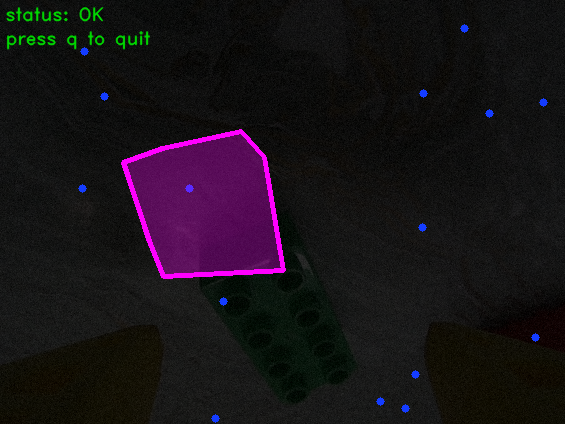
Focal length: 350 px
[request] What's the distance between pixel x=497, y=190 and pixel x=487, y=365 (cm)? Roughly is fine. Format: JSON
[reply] {"result_cm": 8}
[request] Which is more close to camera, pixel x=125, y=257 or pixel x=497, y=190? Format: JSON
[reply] {"result": "pixel x=125, y=257"}
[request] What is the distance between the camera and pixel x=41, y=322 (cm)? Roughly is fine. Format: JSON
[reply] {"result_cm": 11}
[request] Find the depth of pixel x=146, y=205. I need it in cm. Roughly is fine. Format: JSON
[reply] {"result_cm": 10}
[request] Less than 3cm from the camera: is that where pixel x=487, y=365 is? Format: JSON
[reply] {"result": false}
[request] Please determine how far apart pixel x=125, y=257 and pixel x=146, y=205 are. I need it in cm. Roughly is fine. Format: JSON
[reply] {"result_cm": 2}
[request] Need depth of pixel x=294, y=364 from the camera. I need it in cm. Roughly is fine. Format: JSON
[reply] {"result_cm": 12}
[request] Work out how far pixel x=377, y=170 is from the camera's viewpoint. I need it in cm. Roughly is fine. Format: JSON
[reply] {"result_cm": 11}
